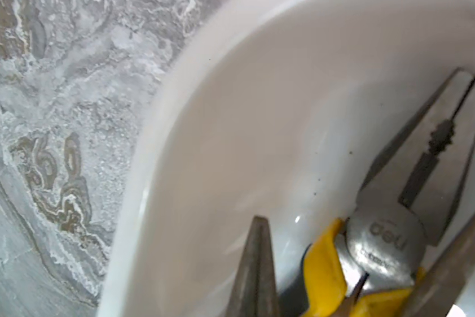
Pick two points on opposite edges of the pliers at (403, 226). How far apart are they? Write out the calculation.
Real size ≈ 2.2 cm
Opposite edges: (356, 197), (434, 245)
Size in the image = √((434 − 356)² + (245 − 197)²) = 92 px
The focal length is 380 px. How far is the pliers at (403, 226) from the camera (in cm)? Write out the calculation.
Depth = focal length × real size / size in the image = 380 × 2.2 / 92 = 9.1 cm
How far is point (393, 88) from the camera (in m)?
0.105
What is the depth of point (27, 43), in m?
0.161
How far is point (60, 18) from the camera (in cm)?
15.1
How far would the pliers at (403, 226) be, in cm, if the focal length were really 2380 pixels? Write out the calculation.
Depth = focal length × real size / size in the image = 2380 × 2.2 / 92 = 56.9 cm
